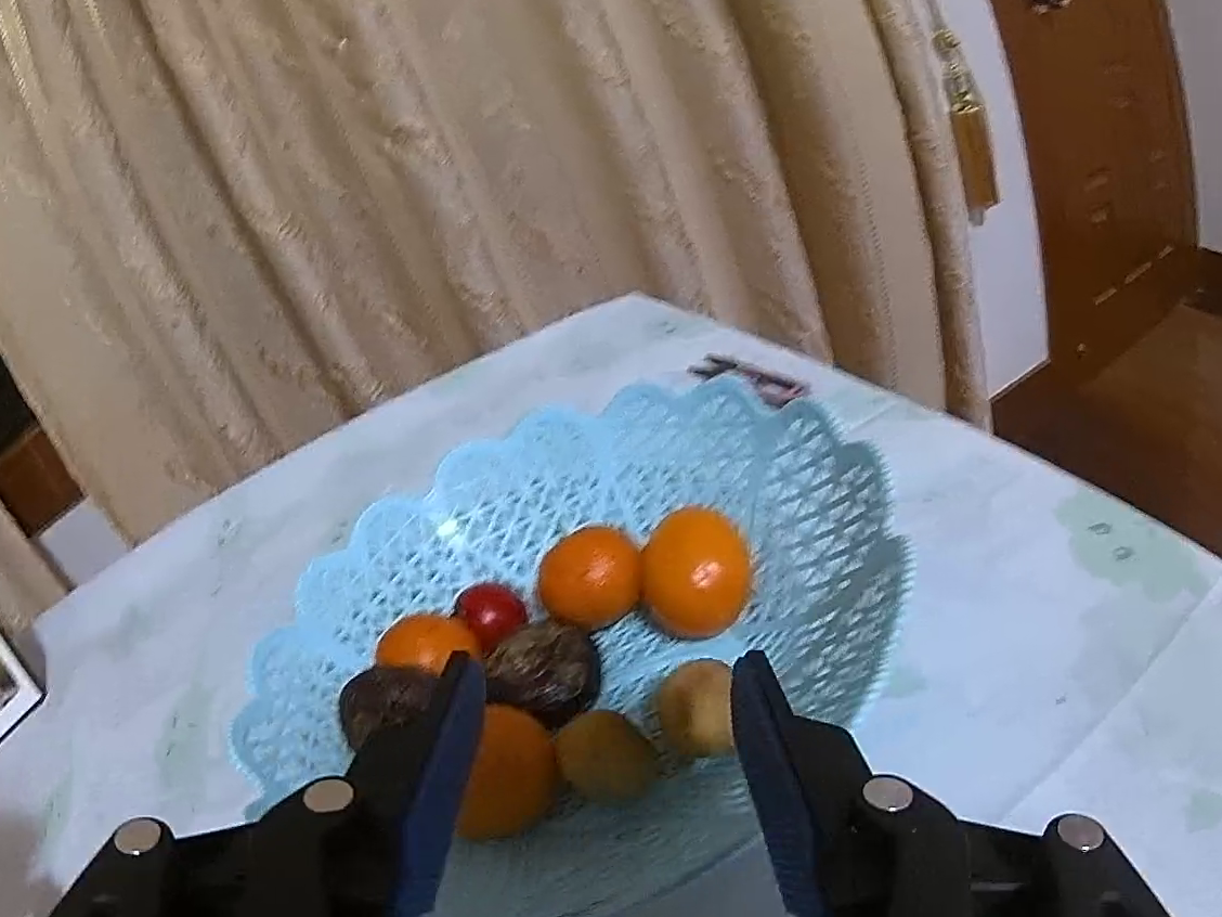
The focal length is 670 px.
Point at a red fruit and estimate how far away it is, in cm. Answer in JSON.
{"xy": [491, 611], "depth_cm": 23.7}
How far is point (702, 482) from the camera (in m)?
0.250
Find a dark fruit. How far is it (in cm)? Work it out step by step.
Pixel: (545, 670)
Opposite edges: (497, 647), (598, 694)
Size in pixels = √((598 − 497)² + (694 − 647)²) = 111 px
Real size ≈ 3.5 cm
Distance = focal length × real size / size in pixels = 670 × 3.5 / 111 = 21.1 cm
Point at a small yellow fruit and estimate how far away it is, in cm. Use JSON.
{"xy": [696, 694], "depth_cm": 17.4}
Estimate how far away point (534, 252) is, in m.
0.760
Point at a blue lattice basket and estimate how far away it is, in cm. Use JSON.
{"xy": [804, 493], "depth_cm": 21.0}
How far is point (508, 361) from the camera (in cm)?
51.6
